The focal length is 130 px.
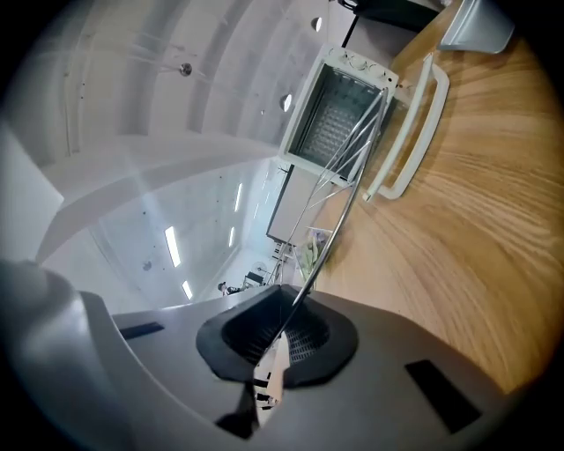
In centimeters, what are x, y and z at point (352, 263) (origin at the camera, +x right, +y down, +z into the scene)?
(14.5, 8.8, 24.8)

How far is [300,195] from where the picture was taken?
0.744m

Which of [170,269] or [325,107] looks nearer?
[325,107]

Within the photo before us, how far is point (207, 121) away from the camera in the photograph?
2564 mm

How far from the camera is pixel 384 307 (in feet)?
0.425

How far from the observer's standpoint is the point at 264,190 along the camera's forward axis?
17.986ft

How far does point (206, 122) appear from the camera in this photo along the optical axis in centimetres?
257.4

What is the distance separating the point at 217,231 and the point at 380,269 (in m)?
6.476

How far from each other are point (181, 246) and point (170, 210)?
1467mm

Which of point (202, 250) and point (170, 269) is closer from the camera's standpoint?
point (170, 269)

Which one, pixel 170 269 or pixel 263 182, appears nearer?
pixel 170 269

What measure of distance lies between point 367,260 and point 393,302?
0.308 ft

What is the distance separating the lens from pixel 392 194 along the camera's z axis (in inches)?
7.15

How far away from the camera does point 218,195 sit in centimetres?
483.2

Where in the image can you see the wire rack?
[352,167]

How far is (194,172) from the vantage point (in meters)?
1.385

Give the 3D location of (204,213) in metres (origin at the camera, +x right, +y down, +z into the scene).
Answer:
(-2.794, -0.273, 4.412)

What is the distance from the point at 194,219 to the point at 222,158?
119.08 inches
